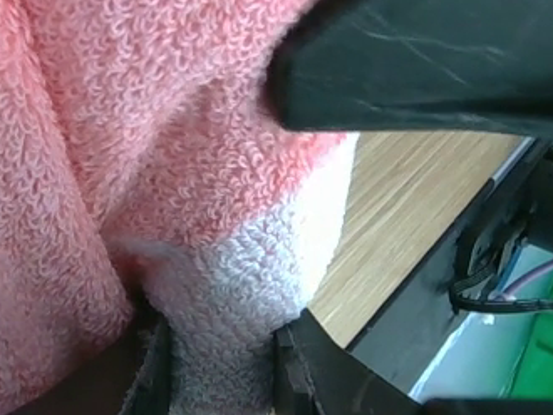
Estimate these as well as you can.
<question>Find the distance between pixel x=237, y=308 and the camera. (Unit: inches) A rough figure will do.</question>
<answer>5 inches</answer>
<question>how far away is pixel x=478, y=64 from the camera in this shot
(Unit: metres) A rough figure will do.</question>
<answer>0.09 metres</answer>
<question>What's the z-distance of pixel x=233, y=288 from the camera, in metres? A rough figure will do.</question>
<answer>0.12 metres</answer>
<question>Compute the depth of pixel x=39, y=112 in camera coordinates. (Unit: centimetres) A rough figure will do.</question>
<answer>9 centimetres</answer>
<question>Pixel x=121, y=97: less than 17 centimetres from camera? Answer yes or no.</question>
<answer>Yes</answer>
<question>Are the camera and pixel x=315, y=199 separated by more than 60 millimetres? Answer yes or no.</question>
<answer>Yes</answer>
